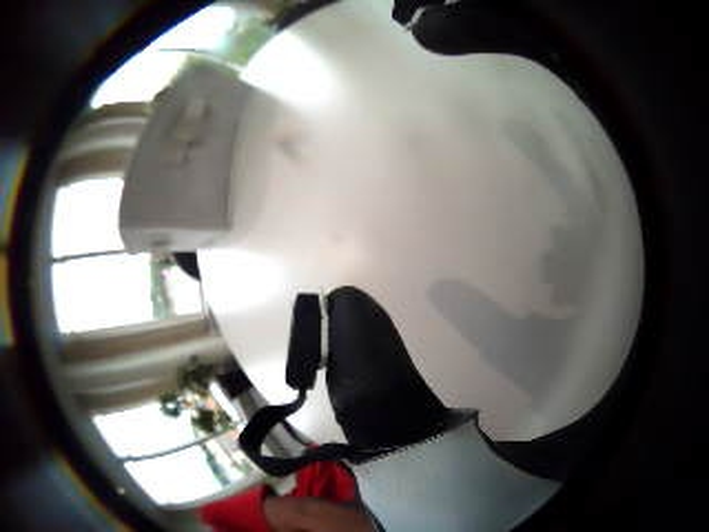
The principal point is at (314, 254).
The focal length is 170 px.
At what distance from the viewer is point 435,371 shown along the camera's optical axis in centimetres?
6.3

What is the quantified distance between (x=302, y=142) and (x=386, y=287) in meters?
0.124

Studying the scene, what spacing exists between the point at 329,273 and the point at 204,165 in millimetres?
217

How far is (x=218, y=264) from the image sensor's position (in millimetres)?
244

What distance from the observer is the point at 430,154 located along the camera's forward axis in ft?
0.218

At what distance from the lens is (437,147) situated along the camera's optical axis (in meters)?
0.064

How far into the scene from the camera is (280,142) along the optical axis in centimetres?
14.3

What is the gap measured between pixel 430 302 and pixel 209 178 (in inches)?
10.16

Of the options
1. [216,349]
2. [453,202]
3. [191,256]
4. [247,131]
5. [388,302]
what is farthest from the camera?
[216,349]

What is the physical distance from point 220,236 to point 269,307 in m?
0.139

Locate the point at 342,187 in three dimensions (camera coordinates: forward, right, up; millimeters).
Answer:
(100, 16, 41)

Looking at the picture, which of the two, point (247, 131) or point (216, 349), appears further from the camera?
point (216, 349)

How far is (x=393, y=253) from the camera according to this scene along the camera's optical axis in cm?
8.1

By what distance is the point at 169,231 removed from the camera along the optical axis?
162 mm

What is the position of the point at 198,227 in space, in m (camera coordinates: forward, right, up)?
(0.180, -0.141, 0.033)

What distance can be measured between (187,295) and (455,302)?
2.919 m

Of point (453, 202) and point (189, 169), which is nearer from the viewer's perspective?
point (453, 202)

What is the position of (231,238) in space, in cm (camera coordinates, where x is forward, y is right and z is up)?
(20.7, -10.8, 2.2)

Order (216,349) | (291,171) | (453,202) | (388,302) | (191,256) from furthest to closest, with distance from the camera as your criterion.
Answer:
(216,349)
(191,256)
(291,171)
(388,302)
(453,202)

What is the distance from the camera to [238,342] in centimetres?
21.1

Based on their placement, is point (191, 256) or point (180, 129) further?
point (191, 256)

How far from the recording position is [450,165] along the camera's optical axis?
61 millimetres

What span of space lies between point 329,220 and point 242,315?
16.0 cm
